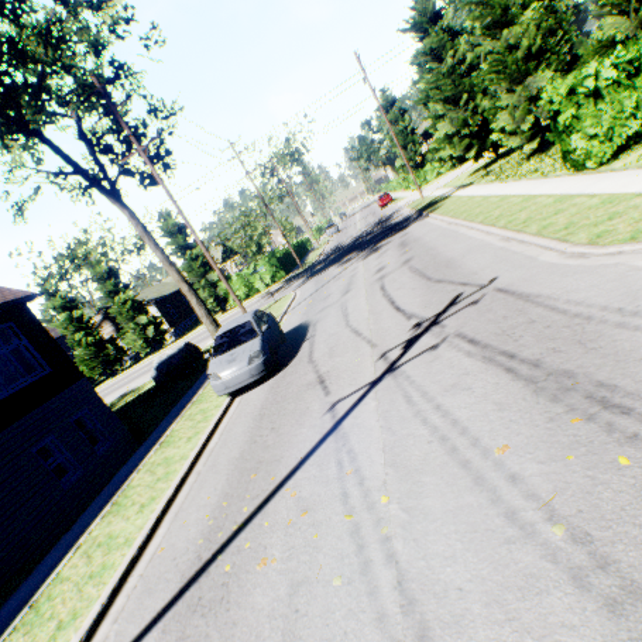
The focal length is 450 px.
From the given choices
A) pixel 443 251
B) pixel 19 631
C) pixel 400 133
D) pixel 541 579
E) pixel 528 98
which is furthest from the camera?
pixel 400 133

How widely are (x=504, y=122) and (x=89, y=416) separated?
24.0 m

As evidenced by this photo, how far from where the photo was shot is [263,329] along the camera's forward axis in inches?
540

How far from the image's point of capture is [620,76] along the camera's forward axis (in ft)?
45.3

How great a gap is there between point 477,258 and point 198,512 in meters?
9.52

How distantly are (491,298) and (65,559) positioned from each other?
9690mm

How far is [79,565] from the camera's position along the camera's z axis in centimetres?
761

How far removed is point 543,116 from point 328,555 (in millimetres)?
25072

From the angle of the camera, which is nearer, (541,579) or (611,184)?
(541,579)

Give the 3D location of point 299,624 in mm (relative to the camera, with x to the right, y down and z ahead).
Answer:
(-198, 2828, 3915)

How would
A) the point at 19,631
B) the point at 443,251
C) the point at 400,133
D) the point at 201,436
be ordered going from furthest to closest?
the point at 400,133 > the point at 443,251 > the point at 201,436 > the point at 19,631

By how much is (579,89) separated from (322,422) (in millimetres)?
12827

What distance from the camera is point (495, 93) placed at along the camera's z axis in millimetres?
55262

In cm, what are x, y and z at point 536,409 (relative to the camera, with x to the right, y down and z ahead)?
(244, 102, 498)

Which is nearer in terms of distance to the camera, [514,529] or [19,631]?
[514,529]

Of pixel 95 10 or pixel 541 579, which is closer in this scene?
pixel 541 579

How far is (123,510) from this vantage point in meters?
8.98

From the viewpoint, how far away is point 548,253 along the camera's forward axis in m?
9.80

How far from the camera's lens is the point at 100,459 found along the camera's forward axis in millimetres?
15906

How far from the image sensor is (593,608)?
2.74 meters

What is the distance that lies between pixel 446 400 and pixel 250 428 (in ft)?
16.4

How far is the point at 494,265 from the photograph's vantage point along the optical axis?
11034 mm

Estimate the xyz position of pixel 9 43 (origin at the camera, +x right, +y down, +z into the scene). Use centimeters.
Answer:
(-1250, -1099, 1976)
